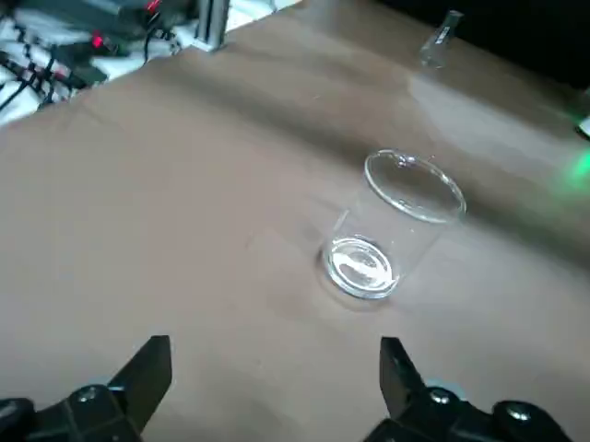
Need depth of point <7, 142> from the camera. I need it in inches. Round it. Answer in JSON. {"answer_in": 14}
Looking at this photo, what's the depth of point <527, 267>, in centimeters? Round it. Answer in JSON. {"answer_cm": 49}
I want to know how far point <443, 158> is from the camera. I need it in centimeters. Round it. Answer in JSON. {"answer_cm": 64}
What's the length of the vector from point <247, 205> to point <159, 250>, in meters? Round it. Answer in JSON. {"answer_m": 0.11}
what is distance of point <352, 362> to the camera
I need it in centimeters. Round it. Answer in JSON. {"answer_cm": 31}
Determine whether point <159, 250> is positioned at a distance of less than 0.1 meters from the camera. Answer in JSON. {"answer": false}
